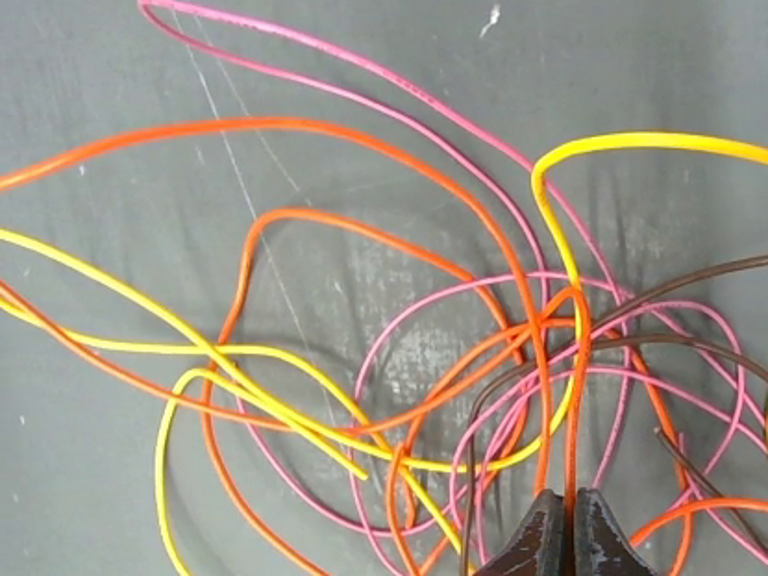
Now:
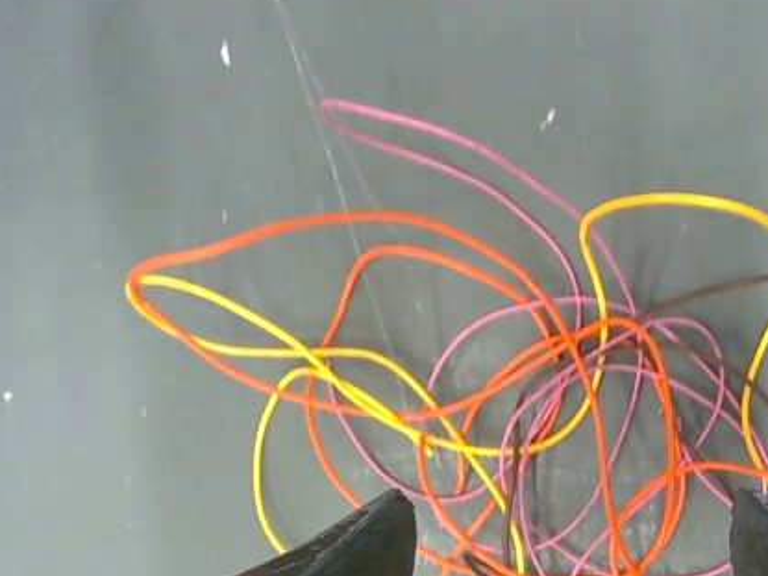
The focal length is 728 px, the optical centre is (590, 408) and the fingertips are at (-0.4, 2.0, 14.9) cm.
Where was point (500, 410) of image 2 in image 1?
[450, 421]
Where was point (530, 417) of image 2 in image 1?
[488, 432]
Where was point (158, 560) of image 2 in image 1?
out of view
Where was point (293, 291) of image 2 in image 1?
[179, 267]
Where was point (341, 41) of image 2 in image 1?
out of view
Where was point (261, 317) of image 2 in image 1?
[146, 300]
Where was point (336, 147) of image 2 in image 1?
[210, 73]
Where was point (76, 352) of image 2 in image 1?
out of view
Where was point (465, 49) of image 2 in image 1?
out of view
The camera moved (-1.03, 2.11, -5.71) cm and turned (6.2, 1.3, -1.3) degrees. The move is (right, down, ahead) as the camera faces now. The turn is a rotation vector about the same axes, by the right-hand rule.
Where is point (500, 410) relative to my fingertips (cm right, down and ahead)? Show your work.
In image 1: (450, 421)
Lens distortion: small
With the camera's turn undone = (450, 421) rotated by (-6.2, -1.3, 1.3) degrees = (430, 497)
Shift in y = 497 - 410 = 87 px
Pixels from centre = 497 - 408 = 89 px
Depth = (focal length · move down - pixels from centre · move ahead) / shift = (728 · 2.11 - 89 · (-5.71)) / 87 = (1536.08 - (-508.19)) / 87 = 2044.27 / 87 = 23.5 cm
Right of the camera = (x - centre x) · depth / focal length = (500 - 590) · 23.5 / 728 = -2.9 cm
Down from the camera = (y - centre y) · depth / focal length = (410 - 408) · 23.5 / 728 = 0.1 cm
From the fingertips = (right, down, depth) - fingertips = (-2.9, 0.1, 23.5) - (-0.4, 2.0, 14.9) = (-2.5, -1.9, 8.6) cm
Between the fingers? no
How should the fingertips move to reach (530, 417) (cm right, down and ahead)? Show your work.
In image 1: (488, 432)
Lens distortion: small
With the camera's turn undone = (488, 432) rotated by (-6.2, -1.3, 1.3) degrees = (469, 509)
Shift in y = 509 - 417 = 92 px
Pixels from centre = 509 - 408 = 101 px
Depth = (focal length · move down - pixels from centre · move ahead) / shift = (728 · 2.11 - 101 · (-5.71)) / 92 = (1536.08 - (-576.71)) / 92 = 2112.79 / 92 = 23.0 cm
Right of the camera = (x - centre x) · depth / focal length = (530 - 590) · 23.0 / 728 = -1.9 cm
Down from the camera = (y - centre y) · depth / focal length = (417 - 408) · 23.0 / 728 = 0.3 cm
From the fingertips = (right, down, depth) - fingertips = (-1.9, 0.3, 23.0) - (-0.4, 2.0, 14.9) = (-1.5, -1.7, 8.1) cm
Between the fingers? no
